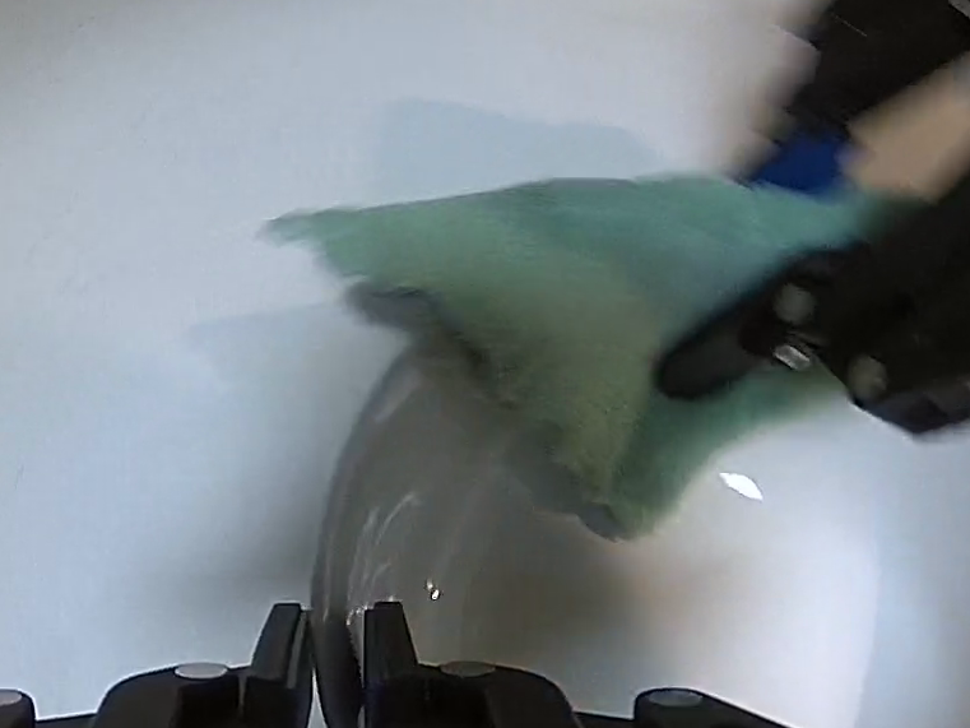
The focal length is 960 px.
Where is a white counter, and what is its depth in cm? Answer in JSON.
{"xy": [37, 189], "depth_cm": 30.6}
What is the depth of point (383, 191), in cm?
29.8
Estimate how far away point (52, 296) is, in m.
0.284
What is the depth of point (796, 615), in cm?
20.6
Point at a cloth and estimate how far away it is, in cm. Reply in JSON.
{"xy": [547, 329], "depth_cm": 19.7}
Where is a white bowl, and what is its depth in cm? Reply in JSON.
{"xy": [917, 661], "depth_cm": 18.8}
